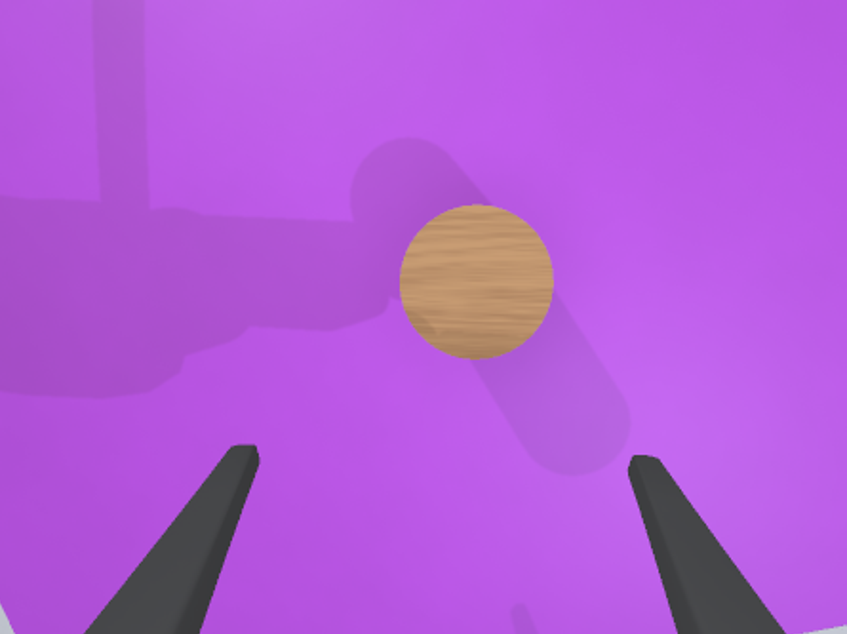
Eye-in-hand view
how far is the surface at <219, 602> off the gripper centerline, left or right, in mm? 114 mm left.
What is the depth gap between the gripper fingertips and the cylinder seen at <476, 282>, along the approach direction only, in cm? 6.0 cm.
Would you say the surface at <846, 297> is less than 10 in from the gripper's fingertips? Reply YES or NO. YES.
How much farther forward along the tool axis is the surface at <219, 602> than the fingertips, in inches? 2.2 in.
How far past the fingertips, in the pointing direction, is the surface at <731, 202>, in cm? 13.2 cm.
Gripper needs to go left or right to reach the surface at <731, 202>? Right.
